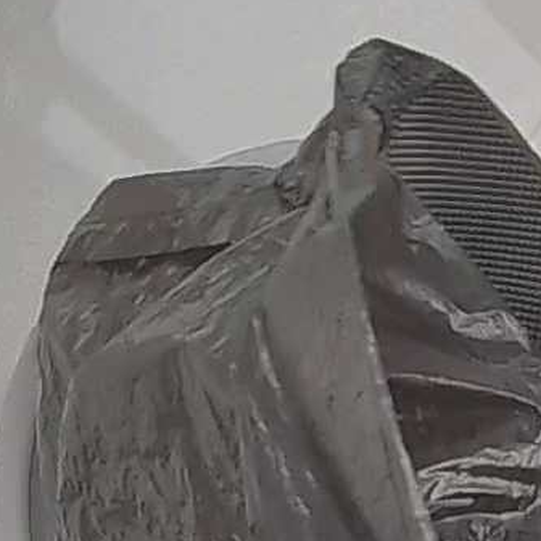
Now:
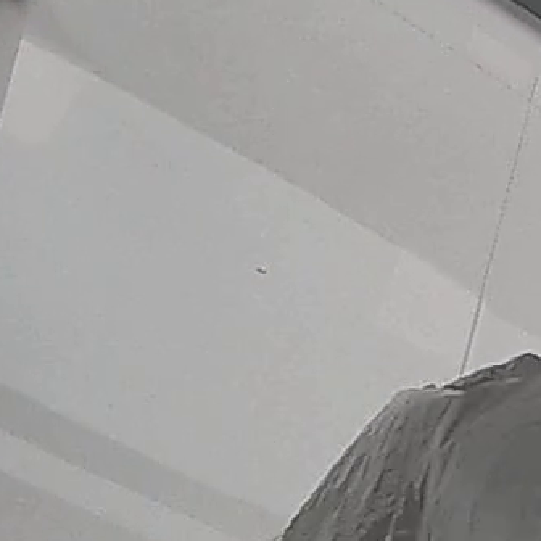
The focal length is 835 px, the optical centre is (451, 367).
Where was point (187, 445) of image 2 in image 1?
[216, 122]
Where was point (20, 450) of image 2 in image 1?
[45, 80]
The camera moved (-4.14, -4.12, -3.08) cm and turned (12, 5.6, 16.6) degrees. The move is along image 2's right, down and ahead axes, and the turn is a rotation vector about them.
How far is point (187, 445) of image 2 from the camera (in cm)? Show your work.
Match in image 1: (216, 122)
Lens distortion: too large to triangulate
Depth ≈ 48.6 cm
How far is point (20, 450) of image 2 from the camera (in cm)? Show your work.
Match in image 1: (45, 80)
Lens distortion: too large to triangulate
Depth ≈ 43.0 cm
